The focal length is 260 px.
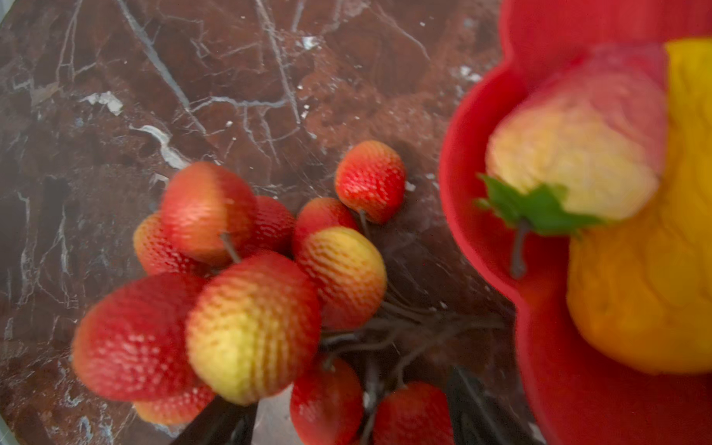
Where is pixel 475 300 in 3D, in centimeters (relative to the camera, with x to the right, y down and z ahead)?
(6.1, 3.8, 13.7)

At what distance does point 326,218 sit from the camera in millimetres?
127

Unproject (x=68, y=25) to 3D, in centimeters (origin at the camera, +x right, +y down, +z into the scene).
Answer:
(-28.5, -18.4, 25.6)

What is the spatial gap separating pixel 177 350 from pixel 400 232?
4.42 inches

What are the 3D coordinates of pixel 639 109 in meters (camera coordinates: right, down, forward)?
(0.082, -0.031, 0.078)

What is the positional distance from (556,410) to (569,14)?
148 mm

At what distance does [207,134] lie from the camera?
0.195 m

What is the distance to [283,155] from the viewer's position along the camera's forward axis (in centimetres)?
17.7

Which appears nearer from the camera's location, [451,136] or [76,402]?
[451,136]

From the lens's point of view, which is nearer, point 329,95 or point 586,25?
point 586,25

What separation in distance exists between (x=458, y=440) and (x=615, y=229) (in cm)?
9.1

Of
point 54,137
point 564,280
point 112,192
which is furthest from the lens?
point 54,137

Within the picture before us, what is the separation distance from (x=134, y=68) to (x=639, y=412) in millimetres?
372

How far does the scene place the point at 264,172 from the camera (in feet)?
0.585

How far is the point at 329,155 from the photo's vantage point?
0.170 metres

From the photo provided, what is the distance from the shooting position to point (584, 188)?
8.0 centimetres

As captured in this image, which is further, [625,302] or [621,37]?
[621,37]

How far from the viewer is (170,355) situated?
0.072 meters

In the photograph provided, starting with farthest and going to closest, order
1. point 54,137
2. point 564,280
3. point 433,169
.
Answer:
point 54,137
point 433,169
point 564,280

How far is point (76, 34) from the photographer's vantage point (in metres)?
0.251

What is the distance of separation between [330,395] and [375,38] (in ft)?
0.649

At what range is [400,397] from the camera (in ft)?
0.365

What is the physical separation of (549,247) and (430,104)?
3.83 inches
